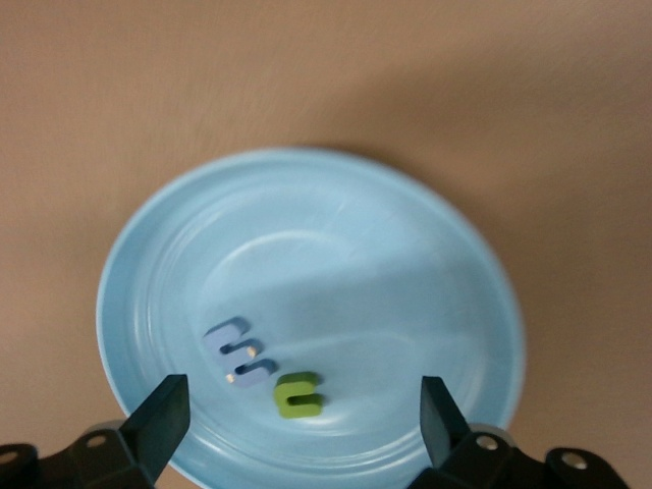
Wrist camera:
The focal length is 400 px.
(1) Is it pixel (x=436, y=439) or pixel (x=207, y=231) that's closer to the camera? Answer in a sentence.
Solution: Between pixel (x=436, y=439) and pixel (x=207, y=231), the lens is nearest to pixel (x=436, y=439).
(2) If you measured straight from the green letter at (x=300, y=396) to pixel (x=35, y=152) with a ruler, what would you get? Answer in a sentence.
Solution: Between the green letter at (x=300, y=396) and pixel (x=35, y=152), the distance is 7.2 in.
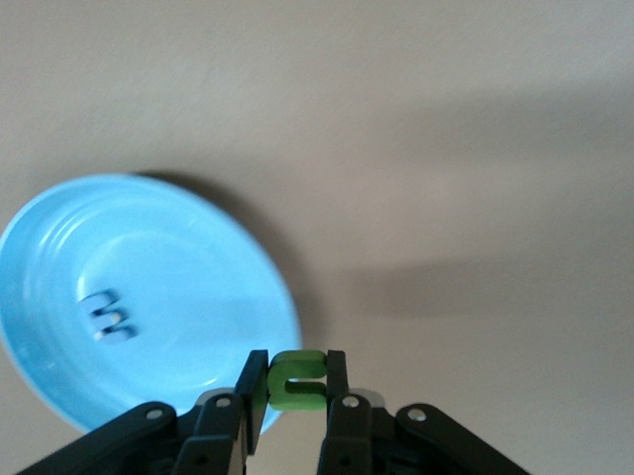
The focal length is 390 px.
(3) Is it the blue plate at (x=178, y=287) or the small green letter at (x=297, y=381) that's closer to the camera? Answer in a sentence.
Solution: Between the blue plate at (x=178, y=287) and the small green letter at (x=297, y=381), the lens is nearest to the small green letter.
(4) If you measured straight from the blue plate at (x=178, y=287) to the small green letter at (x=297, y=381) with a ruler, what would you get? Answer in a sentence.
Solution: Between the blue plate at (x=178, y=287) and the small green letter at (x=297, y=381), the distance is 5.0 in.
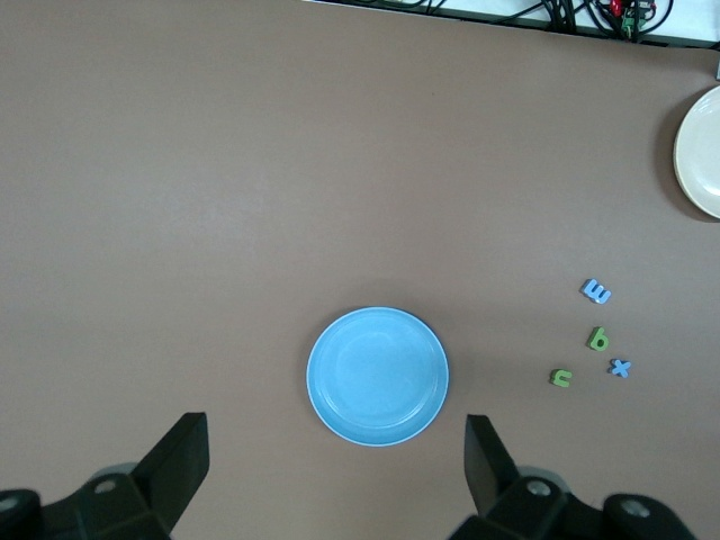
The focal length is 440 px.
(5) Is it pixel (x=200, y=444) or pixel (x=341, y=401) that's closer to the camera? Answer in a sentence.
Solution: Between pixel (x=200, y=444) and pixel (x=341, y=401), the lens is nearest to pixel (x=200, y=444).
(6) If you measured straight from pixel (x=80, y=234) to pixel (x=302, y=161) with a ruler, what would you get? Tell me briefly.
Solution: Between pixel (x=80, y=234) and pixel (x=302, y=161), the distance is 13.1 in.
